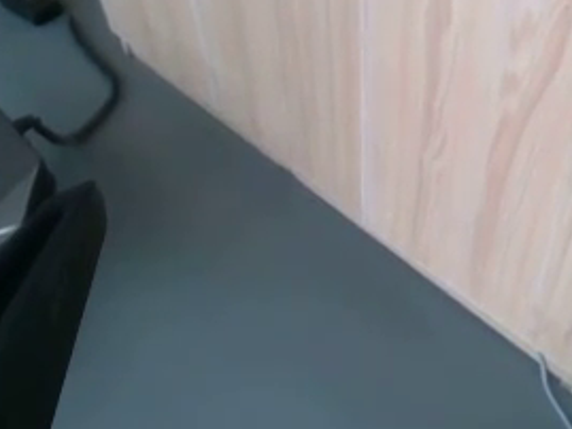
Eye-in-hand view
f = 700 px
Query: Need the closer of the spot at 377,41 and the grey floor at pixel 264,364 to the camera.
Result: That would be the spot at 377,41.
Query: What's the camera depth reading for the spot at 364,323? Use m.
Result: 1.158 m from the camera.
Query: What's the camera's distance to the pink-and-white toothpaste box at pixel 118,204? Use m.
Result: I can't tell, because I don't see any pink-and-white toothpaste box.
